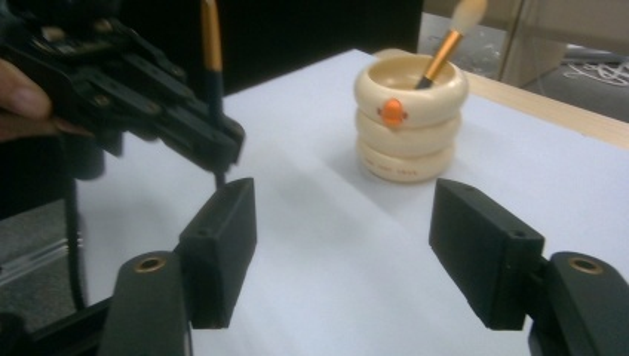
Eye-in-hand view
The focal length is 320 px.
**Question:** What does the cup at (407, 119) measure across?
A. 9.6cm B. 4.5cm
**Answer:** A

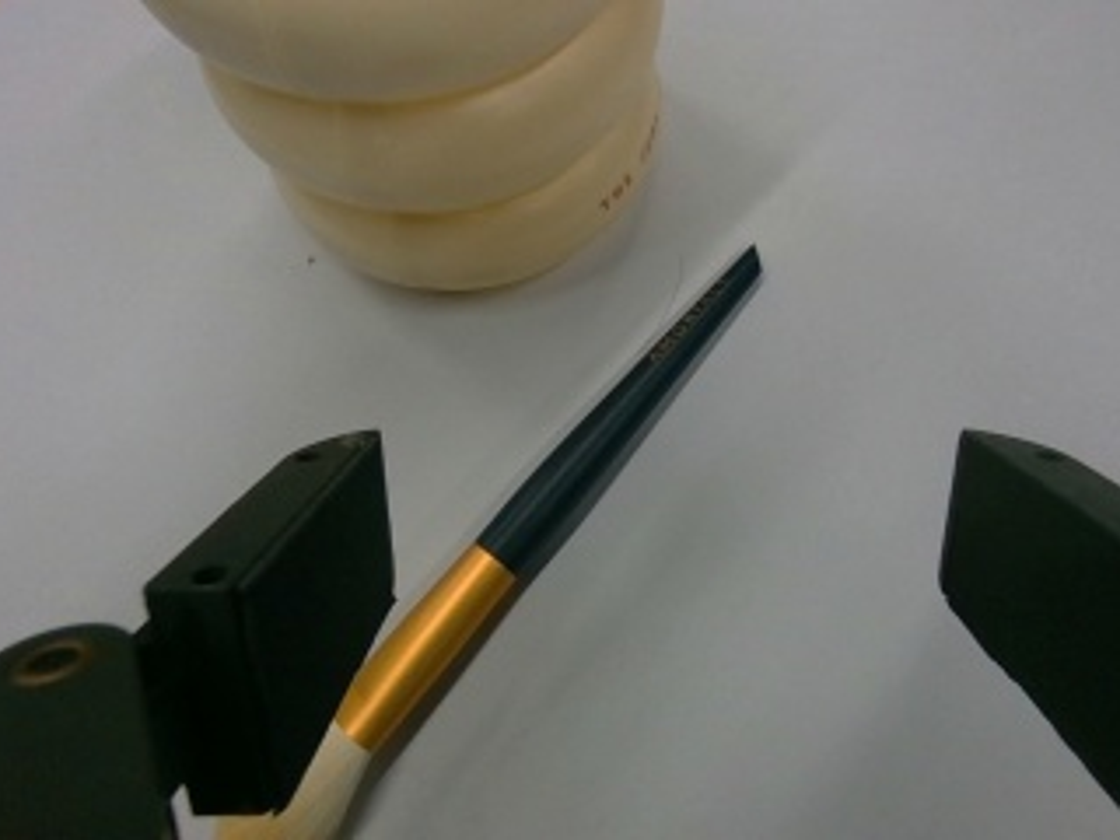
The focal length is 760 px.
**Question:** What does the gold ferrule at (435, 631) measure across?
**Answer:** 1.3cm

